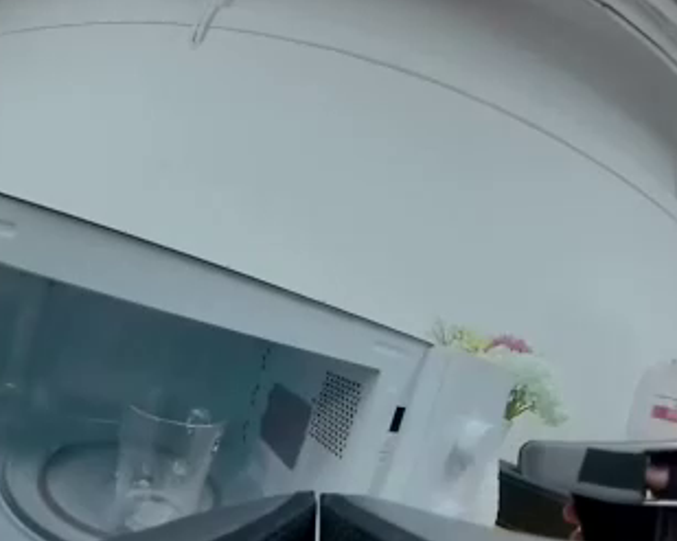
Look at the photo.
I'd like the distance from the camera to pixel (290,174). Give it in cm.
Pixel (290,174) sits about 116.9 centimeters away.
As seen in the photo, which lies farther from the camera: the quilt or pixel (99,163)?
I can't tell, because I don't see any quilt.
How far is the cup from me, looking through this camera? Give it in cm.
It's roughly 18.9 centimeters from the lens.
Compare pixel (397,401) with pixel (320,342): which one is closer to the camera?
Pixel (320,342) is nearer.
